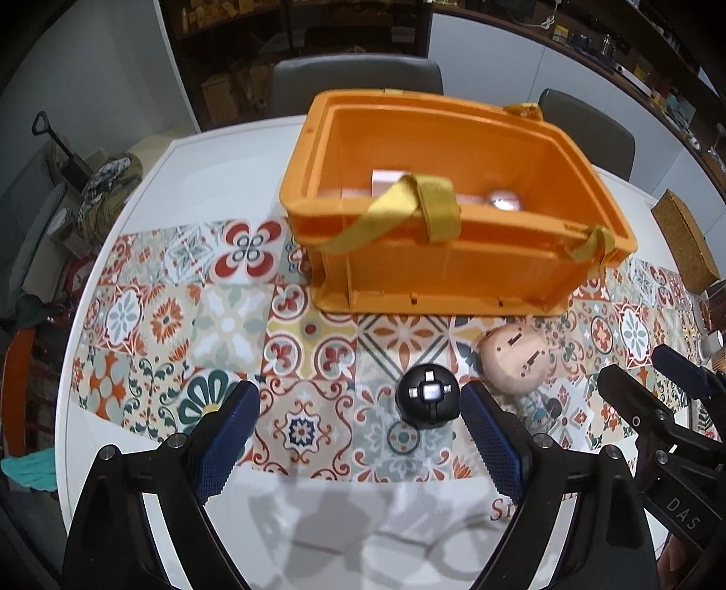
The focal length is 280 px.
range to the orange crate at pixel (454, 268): 21.3 cm
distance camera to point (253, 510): 19.6 cm
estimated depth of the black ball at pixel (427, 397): 21.7 cm
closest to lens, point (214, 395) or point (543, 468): point (543, 468)
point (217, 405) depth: 23.8 cm
